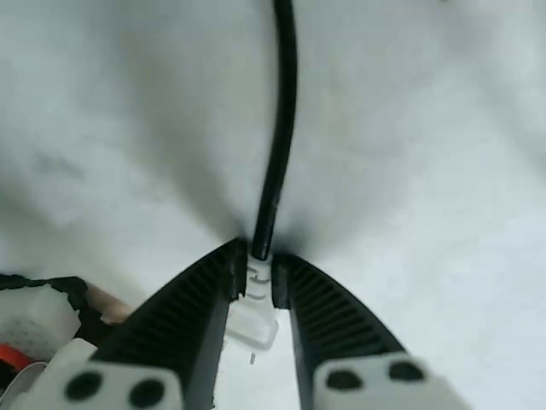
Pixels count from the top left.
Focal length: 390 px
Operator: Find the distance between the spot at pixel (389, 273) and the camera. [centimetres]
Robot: 12
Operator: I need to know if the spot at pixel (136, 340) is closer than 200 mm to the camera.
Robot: Yes.
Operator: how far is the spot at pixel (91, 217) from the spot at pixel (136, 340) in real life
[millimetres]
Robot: 64
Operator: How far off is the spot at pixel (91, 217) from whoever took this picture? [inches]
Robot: 5
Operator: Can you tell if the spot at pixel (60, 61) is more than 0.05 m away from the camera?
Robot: Yes.
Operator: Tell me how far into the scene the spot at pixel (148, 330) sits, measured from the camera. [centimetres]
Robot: 9
